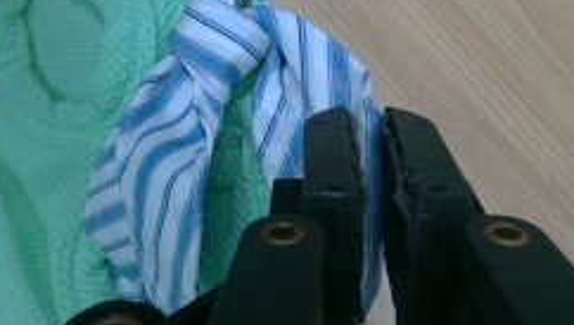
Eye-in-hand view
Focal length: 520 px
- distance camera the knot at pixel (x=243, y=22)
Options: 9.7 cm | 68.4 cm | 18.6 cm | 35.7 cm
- 9.7 cm
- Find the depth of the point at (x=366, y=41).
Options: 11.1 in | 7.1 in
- 7.1 in
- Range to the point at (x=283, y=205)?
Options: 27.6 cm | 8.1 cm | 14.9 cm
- 8.1 cm
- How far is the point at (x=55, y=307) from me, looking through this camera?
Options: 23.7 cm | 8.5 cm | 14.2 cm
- 14.2 cm
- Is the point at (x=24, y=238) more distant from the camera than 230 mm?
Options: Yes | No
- No
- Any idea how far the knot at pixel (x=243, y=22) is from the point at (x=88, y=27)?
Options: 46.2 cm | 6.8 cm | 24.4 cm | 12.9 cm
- 6.8 cm
